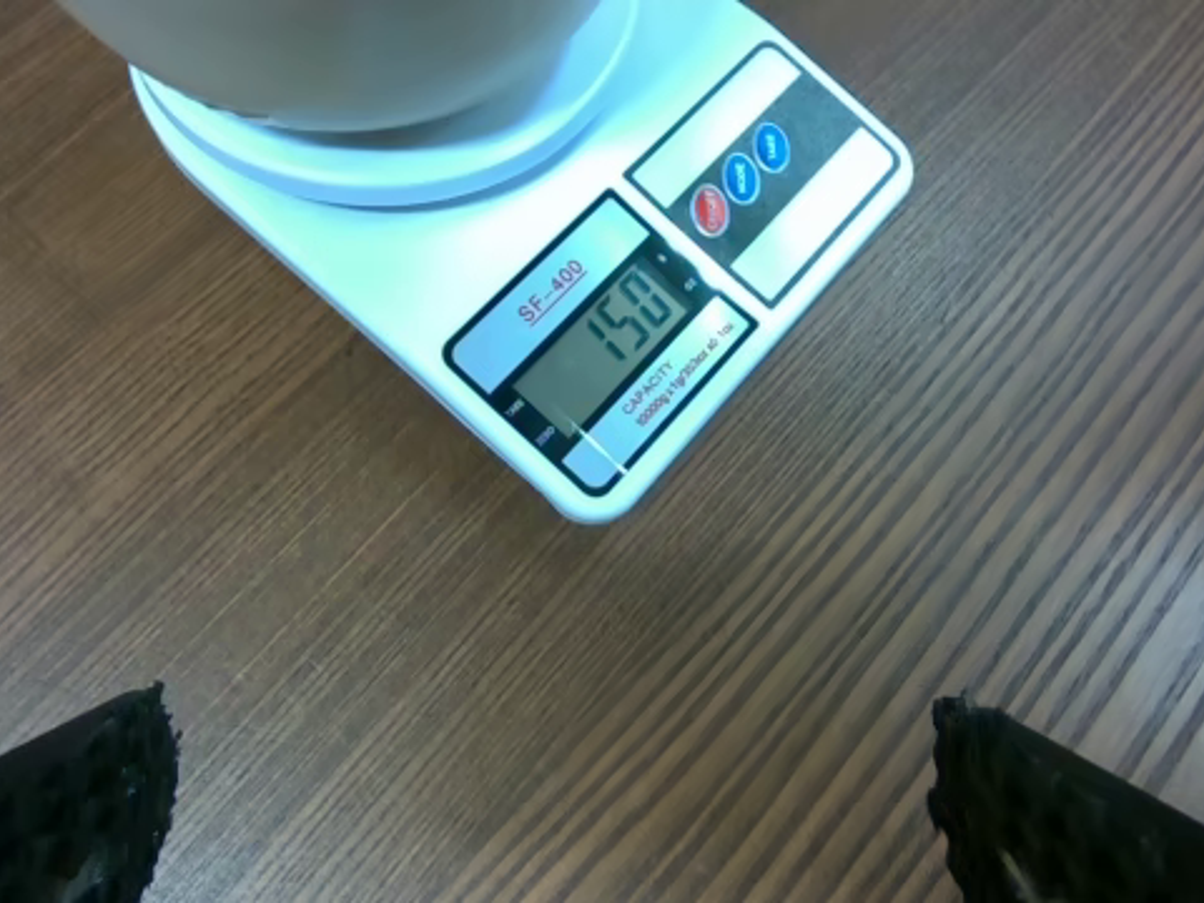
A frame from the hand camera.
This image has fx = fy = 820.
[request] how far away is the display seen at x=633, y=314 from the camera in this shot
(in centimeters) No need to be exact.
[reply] 22 cm.
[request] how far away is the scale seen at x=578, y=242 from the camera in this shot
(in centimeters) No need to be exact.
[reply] 22 cm.
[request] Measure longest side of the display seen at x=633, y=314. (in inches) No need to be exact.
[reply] 2 in.
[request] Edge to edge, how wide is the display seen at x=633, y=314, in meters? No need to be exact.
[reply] 0.02 m.
